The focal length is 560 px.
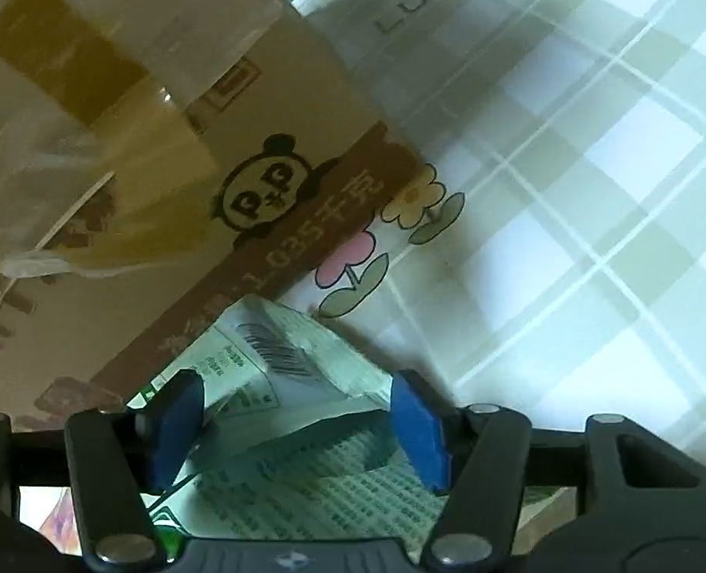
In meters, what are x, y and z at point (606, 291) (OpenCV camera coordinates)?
(0.085, 0.003, 0.177)

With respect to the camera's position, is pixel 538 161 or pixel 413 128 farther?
pixel 413 128

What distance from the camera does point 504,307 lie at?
0.199 m

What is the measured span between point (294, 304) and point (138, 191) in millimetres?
93

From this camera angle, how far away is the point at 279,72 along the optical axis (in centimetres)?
19.4

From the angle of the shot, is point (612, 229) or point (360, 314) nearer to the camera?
point (612, 229)

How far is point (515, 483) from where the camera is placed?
0.245ft

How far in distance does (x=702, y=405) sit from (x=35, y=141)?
22.6 cm

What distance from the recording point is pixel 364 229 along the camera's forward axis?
25.8 cm

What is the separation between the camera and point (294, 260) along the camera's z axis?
0.259 metres

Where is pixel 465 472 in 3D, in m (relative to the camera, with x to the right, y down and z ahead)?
(0.017, 0.027, 0.078)

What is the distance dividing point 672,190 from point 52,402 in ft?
0.971

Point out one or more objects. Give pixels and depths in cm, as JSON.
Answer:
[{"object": "green checked cloth", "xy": [680, 200], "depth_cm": 17.0}, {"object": "box", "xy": [29, 123], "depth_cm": 16.0}]

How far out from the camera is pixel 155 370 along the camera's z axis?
0.911ft

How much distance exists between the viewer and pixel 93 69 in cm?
16.0

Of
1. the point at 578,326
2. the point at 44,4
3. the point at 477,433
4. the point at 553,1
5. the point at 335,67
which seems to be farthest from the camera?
the point at 553,1

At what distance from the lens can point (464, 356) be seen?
0.659 feet

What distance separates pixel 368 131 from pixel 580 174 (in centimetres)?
8.6
